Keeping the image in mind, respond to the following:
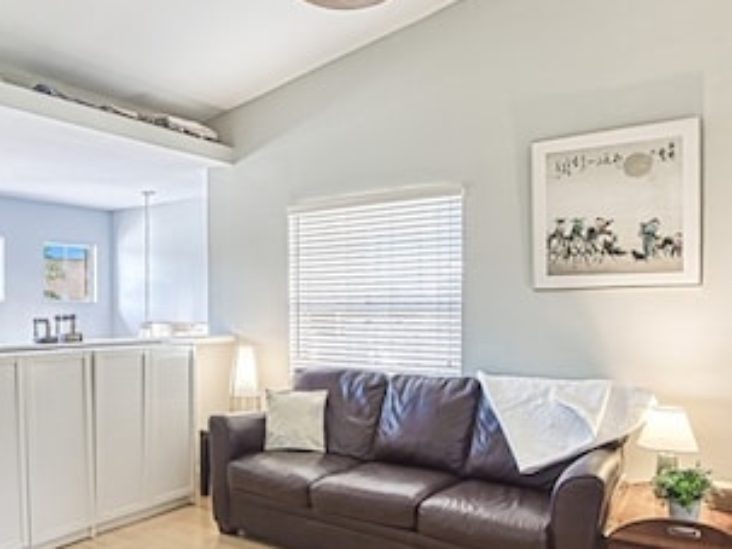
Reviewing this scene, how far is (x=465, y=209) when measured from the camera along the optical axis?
415 centimetres

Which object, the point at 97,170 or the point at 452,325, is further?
the point at 97,170

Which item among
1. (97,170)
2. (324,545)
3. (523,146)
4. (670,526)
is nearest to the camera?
(670,526)

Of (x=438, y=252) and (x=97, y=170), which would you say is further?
(x=97, y=170)

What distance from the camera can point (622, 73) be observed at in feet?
12.2

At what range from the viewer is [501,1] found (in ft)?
13.4

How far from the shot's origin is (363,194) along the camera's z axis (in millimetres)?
4506

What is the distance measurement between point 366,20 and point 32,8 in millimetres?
1900

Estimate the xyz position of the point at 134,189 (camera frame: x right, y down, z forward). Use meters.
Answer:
(-2.07, -0.74, 6.02)

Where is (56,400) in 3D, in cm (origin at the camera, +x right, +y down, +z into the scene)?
(-168, 68, 357)

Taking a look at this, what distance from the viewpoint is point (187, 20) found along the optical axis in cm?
381

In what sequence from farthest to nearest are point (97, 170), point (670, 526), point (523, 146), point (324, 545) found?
point (97, 170), point (523, 146), point (324, 545), point (670, 526)

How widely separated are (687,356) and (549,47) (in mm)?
1781

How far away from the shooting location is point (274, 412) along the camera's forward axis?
4007mm

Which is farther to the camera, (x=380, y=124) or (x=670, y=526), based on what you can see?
(x=380, y=124)

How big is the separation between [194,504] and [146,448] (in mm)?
573

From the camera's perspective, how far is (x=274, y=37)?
423cm

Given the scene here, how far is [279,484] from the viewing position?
350 cm

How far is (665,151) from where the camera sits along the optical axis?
3573 millimetres

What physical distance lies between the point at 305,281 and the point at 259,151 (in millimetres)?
1031

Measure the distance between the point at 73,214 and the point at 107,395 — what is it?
3.97 metres

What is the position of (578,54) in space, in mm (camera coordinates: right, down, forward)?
(1106, -1151, 3835)

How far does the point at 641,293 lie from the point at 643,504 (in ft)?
3.65
